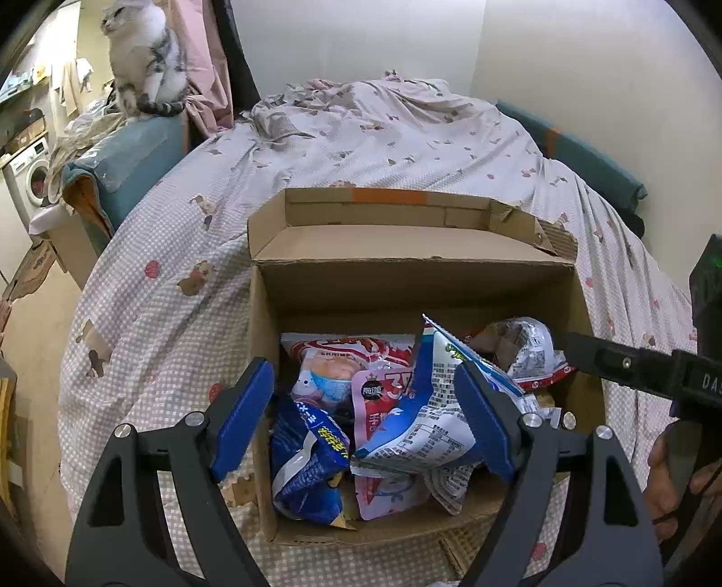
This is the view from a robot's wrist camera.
The surface at (488, 117) vs the surface at (244, 468): how much deeper into the scene is the first? A rough figure will do. Say it as you would aloud. seventy centimetres
how far is it the surface at (244, 468) to the surface at (209, 379)
A rough figure will do. Say it as you would aloud. ten centimetres
Quick one: depth of the surface at (127, 334)? A rough figure will do. Say it as you would aloud. twenty-three centimetres
What distance separates the surface at (419, 274) from the camera? A rough figure will do. Say it as you would aloud. twenty centimetres
So how far is the surface at (148, 423) from the surface at (127, 334)? A rough figure will do. Say it as you would aloud. eleven centimetres
Is the surface at (209, 379) in front of the surface at (264, 169), as seen from the camera? yes
